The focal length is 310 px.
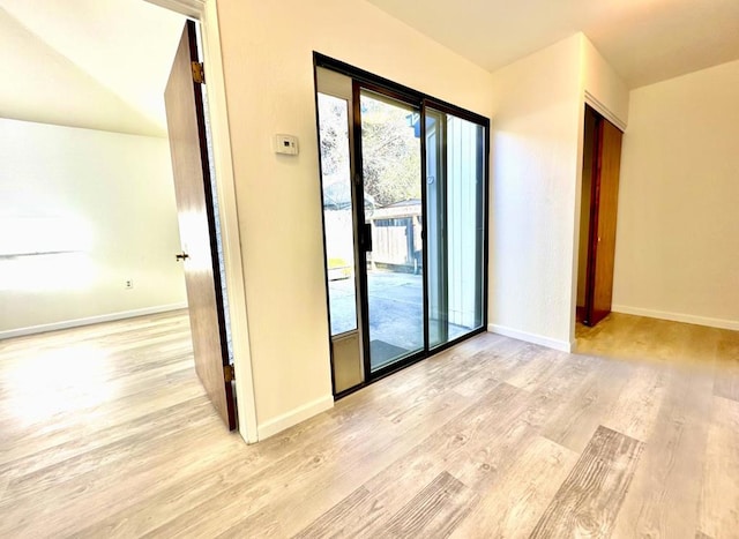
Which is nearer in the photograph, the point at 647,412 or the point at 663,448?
the point at 663,448

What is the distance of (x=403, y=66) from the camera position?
2086mm

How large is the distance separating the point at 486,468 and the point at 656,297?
332cm

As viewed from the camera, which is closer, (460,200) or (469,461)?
(469,461)

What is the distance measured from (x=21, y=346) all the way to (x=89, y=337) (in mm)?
565

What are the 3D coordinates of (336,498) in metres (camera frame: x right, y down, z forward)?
(-0.13, 0.93, 1.24)

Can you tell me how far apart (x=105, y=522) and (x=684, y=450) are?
2.50 meters

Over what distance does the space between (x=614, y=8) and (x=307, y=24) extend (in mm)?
1943

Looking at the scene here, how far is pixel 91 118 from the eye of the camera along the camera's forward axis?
3.61 metres

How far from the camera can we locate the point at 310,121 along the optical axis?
1.66m

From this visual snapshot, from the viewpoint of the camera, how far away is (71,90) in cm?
313

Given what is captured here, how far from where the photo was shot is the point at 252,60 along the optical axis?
1457mm

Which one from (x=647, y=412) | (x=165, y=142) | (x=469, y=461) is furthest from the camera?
(x=165, y=142)

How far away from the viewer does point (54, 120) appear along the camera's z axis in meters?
3.55

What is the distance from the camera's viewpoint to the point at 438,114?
2.48 metres

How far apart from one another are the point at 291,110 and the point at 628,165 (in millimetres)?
3753

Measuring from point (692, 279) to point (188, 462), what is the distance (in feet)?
14.9

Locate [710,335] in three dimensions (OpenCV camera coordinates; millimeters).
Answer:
(3126, 603, 2799)

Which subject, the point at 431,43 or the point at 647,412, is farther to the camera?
the point at 431,43

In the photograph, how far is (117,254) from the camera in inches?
160

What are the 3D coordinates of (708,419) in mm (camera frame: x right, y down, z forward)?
(1802, 798, 1624)

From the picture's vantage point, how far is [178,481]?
1.37 metres

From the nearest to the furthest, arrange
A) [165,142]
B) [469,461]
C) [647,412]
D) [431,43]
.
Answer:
[469,461], [647,412], [431,43], [165,142]
